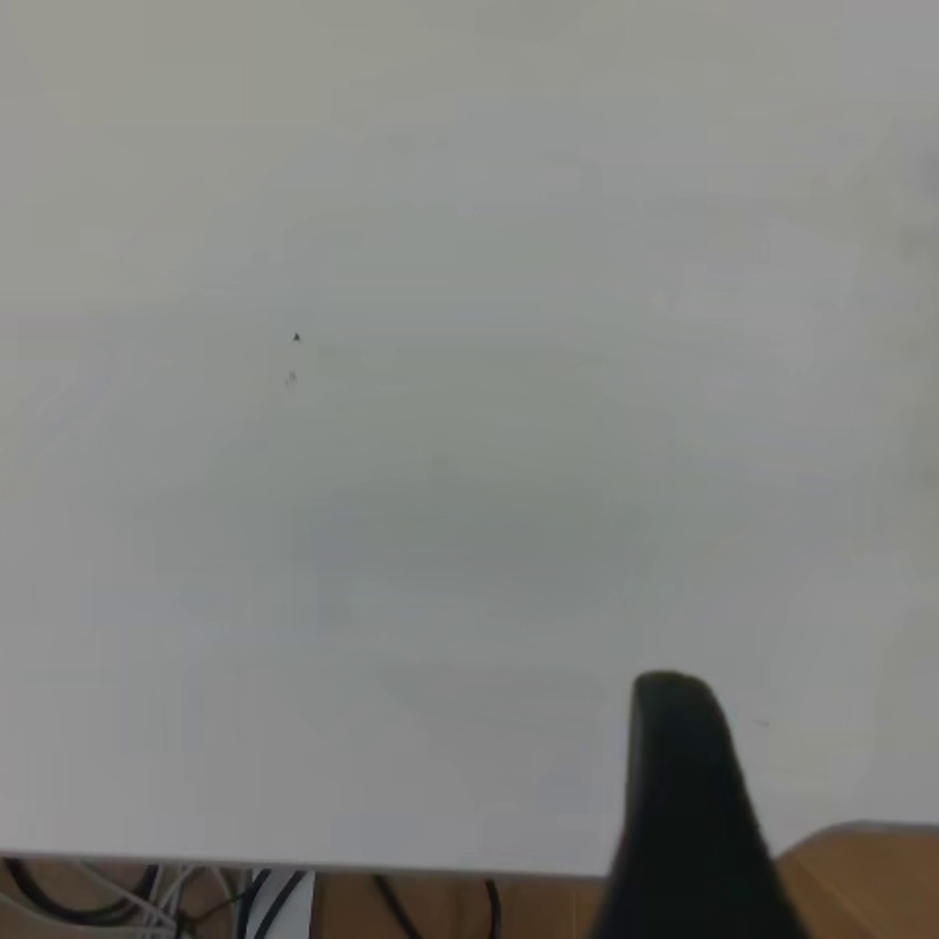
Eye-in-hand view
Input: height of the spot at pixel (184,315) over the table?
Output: 0cm.
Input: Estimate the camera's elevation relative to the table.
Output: 48cm.
